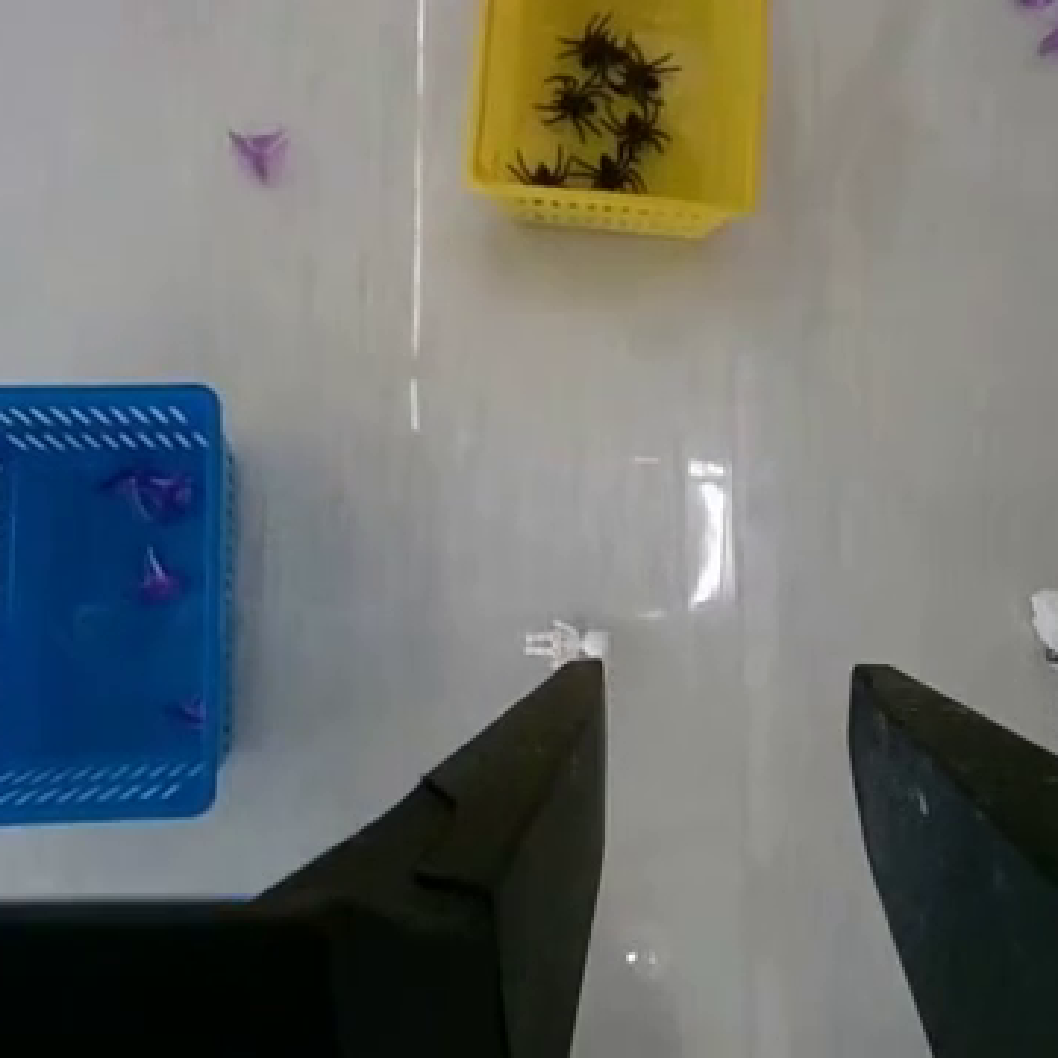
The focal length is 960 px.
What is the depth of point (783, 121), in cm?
43.3
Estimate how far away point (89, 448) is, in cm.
37.9
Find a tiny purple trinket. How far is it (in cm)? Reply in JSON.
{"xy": [257, 145], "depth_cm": 40.8}
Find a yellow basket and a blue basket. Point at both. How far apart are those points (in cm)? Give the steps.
Yellow basket: at (706, 107), depth ≈ 42.3 cm
Blue basket: at (54, 659), depth ≈ 37.6 cm
Difference in the image plane ≈ 35.7 cm
Depth difference = 42.3 − 37.6 = 4.7 cm
Straight-line distance = √(difference in the image plane² + depth difference²) = √(35.7² + 4.7²) = 36.0 cm
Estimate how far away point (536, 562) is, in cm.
40.2
